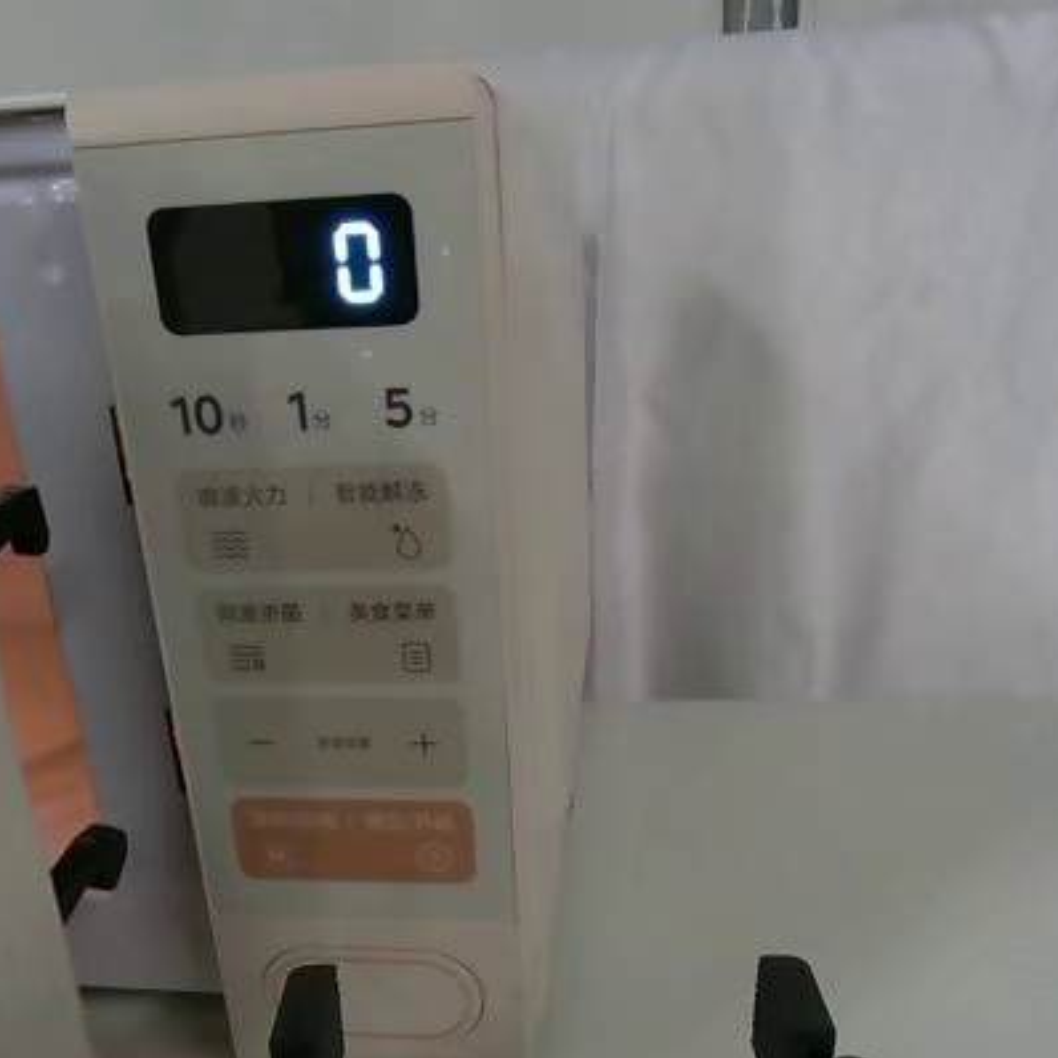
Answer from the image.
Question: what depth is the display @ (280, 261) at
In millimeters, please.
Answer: 203 mm

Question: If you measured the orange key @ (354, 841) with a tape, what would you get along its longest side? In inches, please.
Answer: 2.3 in

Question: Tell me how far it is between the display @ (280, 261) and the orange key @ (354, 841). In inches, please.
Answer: 5.2 in

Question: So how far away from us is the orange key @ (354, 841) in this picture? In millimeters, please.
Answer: 252 mm

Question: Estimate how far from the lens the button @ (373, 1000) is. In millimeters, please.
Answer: 271 mm

